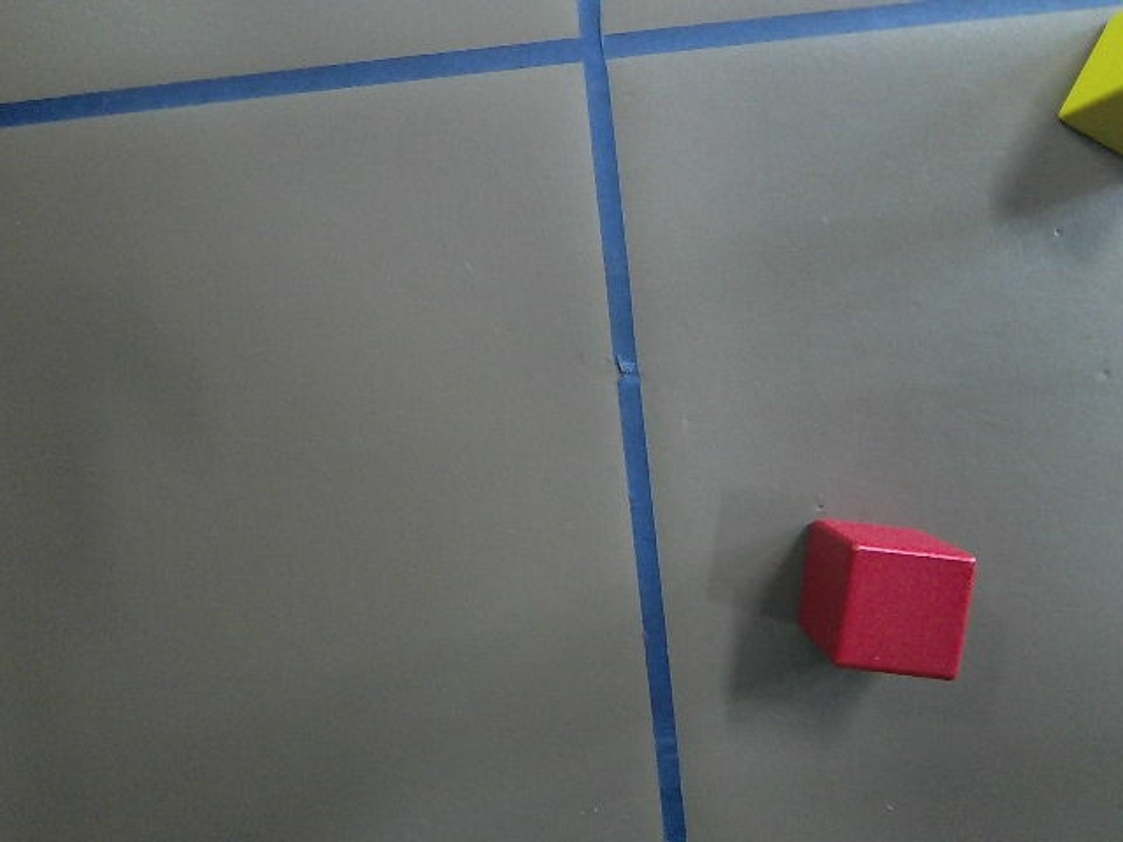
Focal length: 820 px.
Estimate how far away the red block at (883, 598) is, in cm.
31.1
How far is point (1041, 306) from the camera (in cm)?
34.9
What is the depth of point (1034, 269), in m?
0.35
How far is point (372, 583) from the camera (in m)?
0.35
